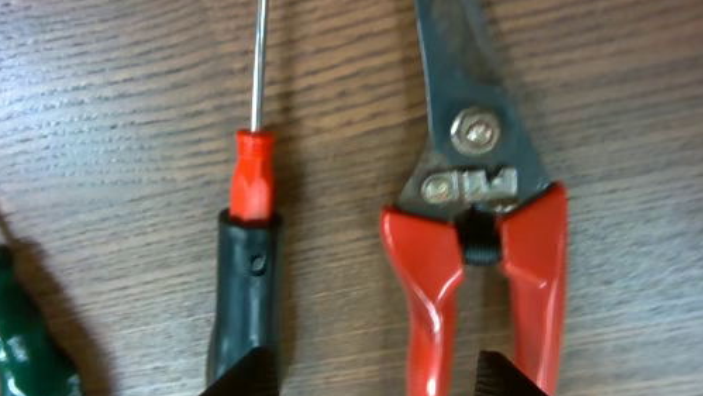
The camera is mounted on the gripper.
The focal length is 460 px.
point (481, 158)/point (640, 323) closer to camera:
point (481, 158)
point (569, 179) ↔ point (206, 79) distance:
11 centimeters
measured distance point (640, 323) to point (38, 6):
20 centimeters
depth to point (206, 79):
13 centimeters
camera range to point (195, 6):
12 centimeters
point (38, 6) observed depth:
12 centimeters
